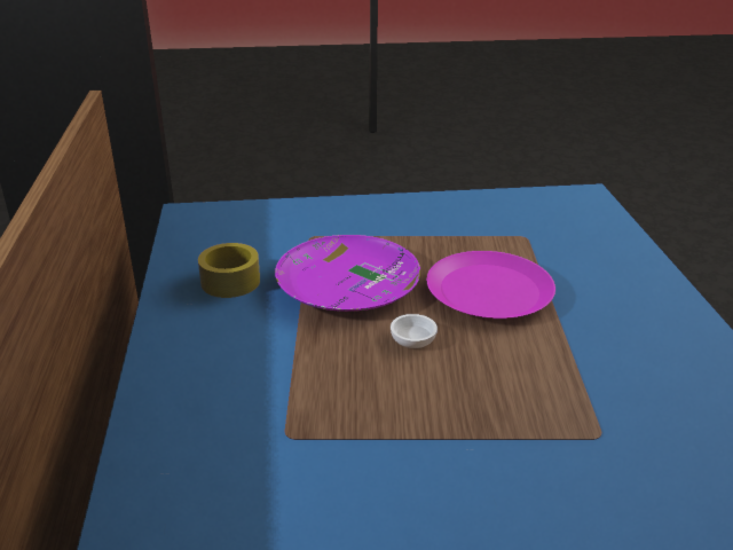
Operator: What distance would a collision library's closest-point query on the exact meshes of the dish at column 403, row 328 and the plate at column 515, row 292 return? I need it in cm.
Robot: roughly 4.8 cm
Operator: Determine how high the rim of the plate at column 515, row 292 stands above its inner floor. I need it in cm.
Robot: roughly 1.5 cm
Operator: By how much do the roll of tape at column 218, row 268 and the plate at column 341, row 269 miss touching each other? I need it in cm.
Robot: roughly 2.8 cm
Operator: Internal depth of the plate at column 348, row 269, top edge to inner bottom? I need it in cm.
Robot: roughly 2.0 cm
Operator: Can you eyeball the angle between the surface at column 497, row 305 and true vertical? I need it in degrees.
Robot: roughly 90°
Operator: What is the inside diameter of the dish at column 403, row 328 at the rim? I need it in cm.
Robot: roughly 6.1 cm
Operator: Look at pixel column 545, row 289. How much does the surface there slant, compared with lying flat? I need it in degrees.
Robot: roughly 34°
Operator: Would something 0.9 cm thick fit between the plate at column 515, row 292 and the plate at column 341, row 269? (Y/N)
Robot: Y
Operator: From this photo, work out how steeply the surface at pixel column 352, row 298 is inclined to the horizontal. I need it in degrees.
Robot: roughly 0°
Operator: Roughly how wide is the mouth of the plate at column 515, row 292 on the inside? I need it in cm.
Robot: roughly 20.3 cm
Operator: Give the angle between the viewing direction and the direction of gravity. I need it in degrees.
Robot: roughly 59°
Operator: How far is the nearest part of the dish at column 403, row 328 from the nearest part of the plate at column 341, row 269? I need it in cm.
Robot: roughly 3.3 cm
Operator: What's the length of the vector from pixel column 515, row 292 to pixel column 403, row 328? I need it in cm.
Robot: roughly 21.4 cm
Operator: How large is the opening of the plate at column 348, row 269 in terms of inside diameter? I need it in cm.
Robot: roughly 23.6 cm
